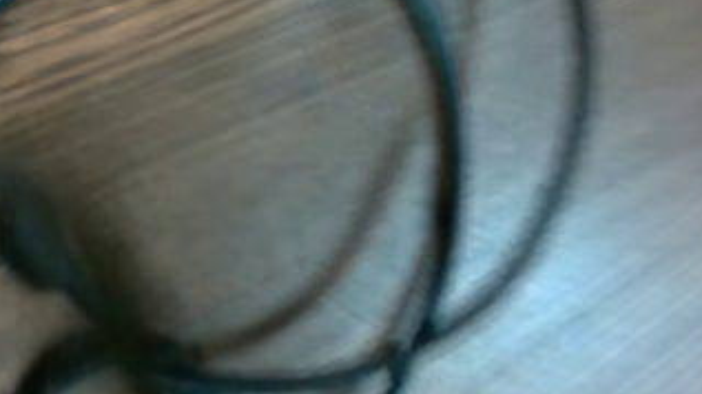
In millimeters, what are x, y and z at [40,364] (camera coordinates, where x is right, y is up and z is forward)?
(-65, -35, 144)

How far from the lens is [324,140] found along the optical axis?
17.3 centimetres

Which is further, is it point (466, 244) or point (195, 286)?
point (466, 244)

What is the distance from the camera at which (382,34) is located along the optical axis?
0.579ft

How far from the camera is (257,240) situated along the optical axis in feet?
0.55

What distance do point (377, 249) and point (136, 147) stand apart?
6.9 cm

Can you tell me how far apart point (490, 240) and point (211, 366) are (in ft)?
0.29

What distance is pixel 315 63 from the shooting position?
0.17 metres

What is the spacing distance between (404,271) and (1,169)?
0.10m

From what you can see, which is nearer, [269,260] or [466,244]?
[269,260]

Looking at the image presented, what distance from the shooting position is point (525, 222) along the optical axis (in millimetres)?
216

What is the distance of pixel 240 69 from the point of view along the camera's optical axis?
0.518 ft

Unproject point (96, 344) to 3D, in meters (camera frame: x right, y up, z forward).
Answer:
(-0.055, -0.032, 0.150)

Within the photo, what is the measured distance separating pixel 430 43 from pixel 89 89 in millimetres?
86

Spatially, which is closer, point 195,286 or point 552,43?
point 195,286

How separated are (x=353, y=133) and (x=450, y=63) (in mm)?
34

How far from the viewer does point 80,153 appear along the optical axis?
0.14 m

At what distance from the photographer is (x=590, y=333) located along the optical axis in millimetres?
243

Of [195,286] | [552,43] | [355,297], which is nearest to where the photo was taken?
[195,286]

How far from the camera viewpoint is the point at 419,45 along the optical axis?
0.602 feet

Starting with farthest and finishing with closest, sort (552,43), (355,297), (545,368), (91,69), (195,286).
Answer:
(545,368)
(552,43)
(355,297)
(195,286)
(91,69)

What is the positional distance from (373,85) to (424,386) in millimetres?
87

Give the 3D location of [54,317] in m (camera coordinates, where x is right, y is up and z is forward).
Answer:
(-0.062, -0.025, 0.144)
